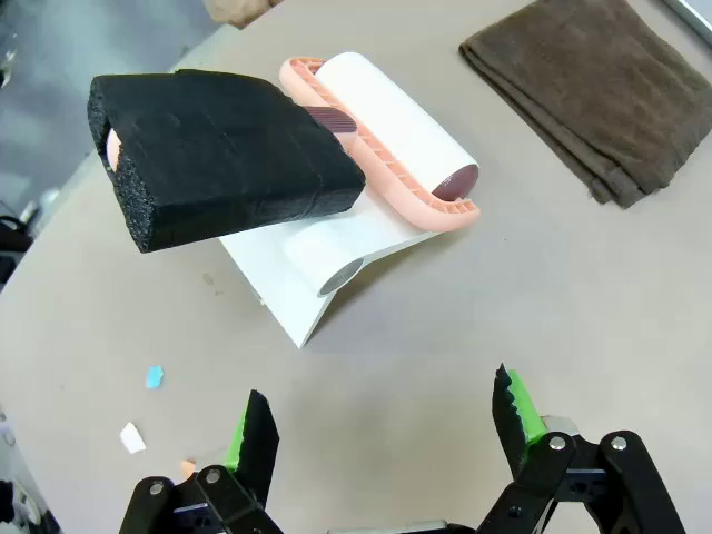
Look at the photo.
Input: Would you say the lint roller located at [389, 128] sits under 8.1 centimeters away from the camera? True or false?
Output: false
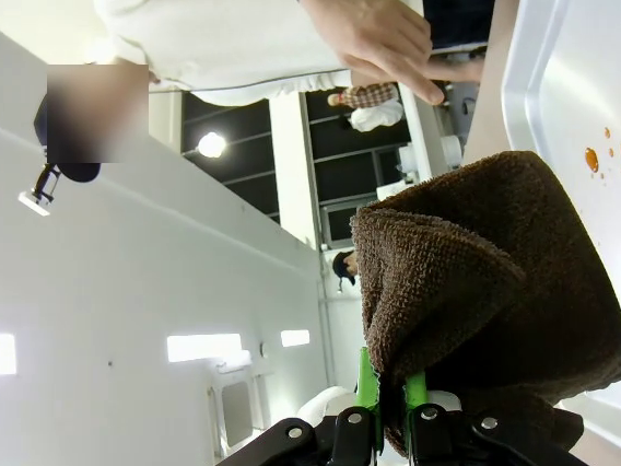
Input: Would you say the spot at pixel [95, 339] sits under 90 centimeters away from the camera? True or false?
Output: false
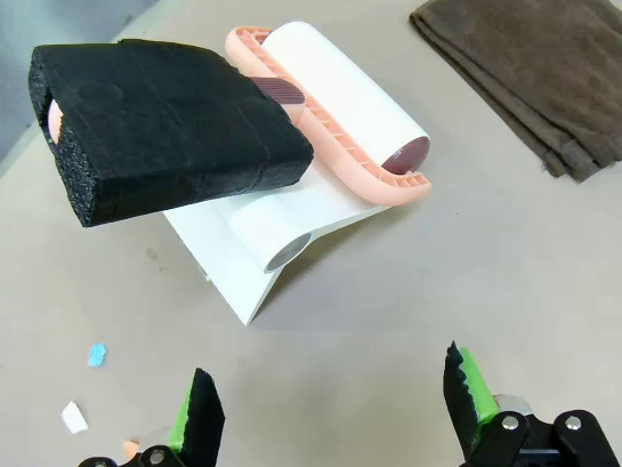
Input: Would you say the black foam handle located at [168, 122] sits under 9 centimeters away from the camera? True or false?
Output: false
